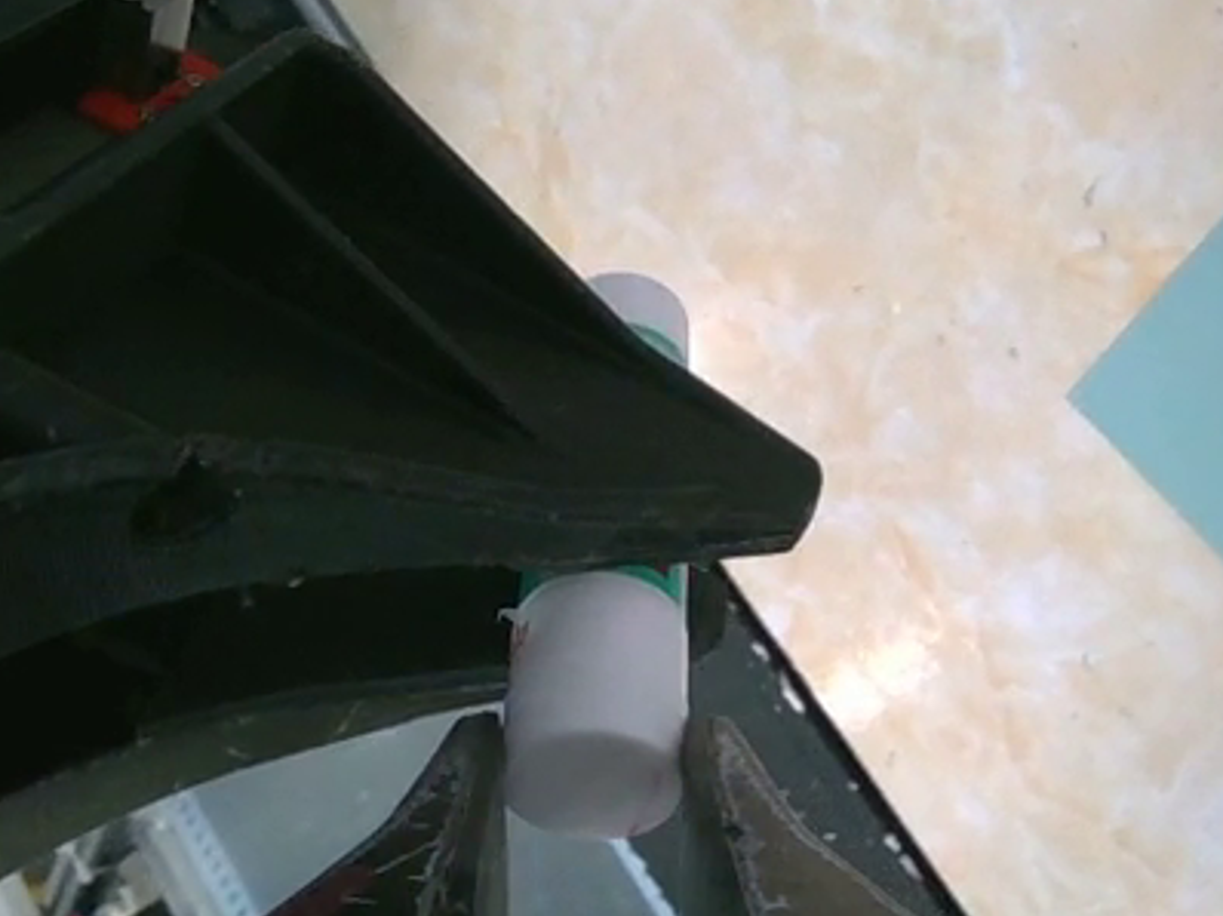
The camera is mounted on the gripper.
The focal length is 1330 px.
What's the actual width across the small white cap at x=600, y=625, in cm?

1.9

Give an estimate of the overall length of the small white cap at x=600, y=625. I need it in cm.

2.8

